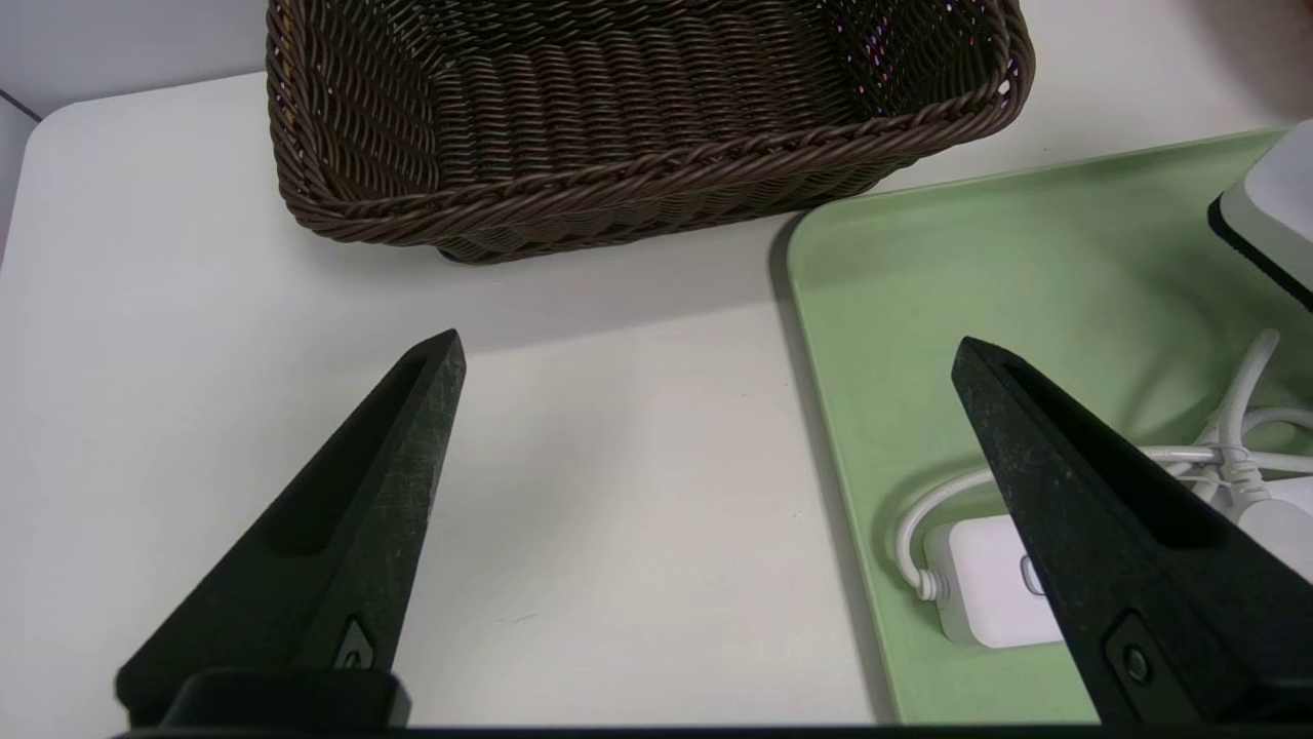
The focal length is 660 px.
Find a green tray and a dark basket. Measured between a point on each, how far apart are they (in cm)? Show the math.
Green tray: pixel (1064, 263), depth: about 32.7 cm
Dark basket: pixel (508, 129), depth: about 36.4 cm
Gap in the image plane: about 29.6 cm
Depth gap = 36.4 - 32.7 = 3.7 cm
Total distance = sqrt(gap in the image plane^2 + depth gap^2) = sqrt(29.6^2 + 3.7^2) = 29.8 cm
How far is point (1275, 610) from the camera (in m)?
0.07
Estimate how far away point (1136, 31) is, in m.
0.38
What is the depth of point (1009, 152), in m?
0.35
